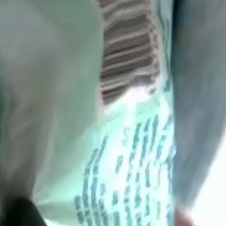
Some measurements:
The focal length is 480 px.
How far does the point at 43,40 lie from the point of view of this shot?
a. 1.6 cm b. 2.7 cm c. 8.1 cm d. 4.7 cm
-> c
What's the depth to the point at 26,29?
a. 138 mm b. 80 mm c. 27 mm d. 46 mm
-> b
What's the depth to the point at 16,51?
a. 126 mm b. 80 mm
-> b
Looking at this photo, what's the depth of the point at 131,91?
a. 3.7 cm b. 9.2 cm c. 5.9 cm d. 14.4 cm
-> b
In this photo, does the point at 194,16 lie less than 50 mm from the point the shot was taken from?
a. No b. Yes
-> a
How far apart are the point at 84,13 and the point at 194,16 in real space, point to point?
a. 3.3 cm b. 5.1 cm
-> a
